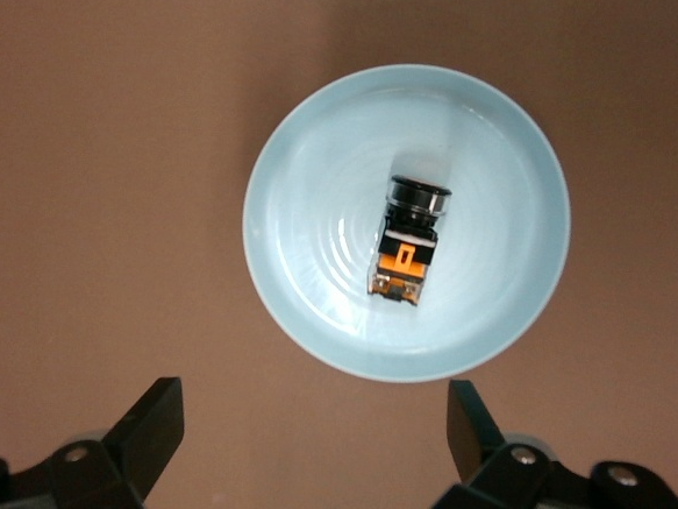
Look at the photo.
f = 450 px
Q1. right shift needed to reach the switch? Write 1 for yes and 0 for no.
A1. 1

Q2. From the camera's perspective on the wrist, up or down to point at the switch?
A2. Up.

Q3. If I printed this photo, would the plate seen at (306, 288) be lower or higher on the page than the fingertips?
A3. Higher.

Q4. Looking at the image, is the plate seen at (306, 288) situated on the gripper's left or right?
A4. Left.

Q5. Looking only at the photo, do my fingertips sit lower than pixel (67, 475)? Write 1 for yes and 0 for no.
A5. 0.

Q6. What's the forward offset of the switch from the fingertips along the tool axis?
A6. 3.1 in.

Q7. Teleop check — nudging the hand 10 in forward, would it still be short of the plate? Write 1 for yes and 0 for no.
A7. 0

